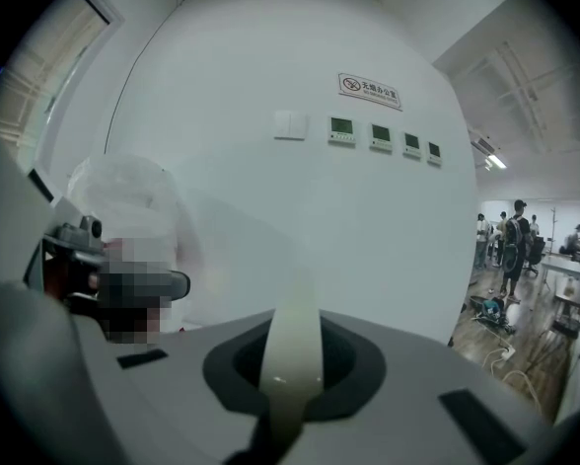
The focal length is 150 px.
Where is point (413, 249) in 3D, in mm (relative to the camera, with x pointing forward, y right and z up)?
(418, 423, -56)

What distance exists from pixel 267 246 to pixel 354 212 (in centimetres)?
26.1

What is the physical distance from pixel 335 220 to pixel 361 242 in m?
0.10

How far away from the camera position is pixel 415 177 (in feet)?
1.30

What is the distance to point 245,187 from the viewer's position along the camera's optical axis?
38.4 cm

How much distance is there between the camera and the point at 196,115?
358 mm

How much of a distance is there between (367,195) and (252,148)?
13.87 inches

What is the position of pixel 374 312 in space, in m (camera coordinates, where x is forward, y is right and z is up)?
(0.433, 0.289, -0.277)

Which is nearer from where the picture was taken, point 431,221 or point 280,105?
point 280,105

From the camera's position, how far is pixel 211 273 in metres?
0.40

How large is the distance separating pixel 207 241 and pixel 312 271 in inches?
12.07

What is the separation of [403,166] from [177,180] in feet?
2.32

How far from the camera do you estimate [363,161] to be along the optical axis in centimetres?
38.7

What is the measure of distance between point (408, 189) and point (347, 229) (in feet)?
0.86

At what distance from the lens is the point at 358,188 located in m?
0.39

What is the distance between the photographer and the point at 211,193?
15.03 inches

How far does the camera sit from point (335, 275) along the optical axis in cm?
41.4

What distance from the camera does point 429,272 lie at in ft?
1.41

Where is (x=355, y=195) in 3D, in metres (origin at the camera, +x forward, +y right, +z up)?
(0.396, 0.186, 0.105)

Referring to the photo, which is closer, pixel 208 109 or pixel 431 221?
pixel 208 109
